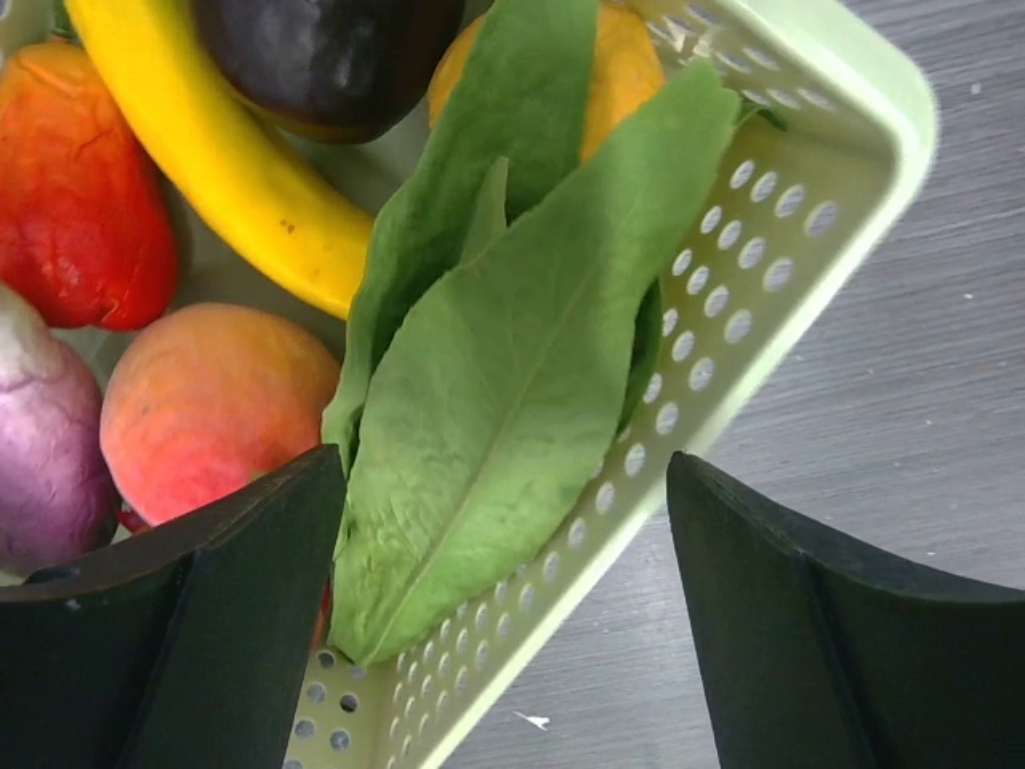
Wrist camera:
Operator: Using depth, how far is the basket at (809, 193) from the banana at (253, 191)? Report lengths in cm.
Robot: approx 13.7 centimeters
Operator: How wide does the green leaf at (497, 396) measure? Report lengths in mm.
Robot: roughly 55 millimeters
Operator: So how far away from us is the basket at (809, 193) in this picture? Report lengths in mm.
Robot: About 141 millimeters.
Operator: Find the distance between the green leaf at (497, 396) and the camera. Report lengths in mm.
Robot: Estimated at 148 millimeters.
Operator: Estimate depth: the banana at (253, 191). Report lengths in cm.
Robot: 16.4 centimeters.
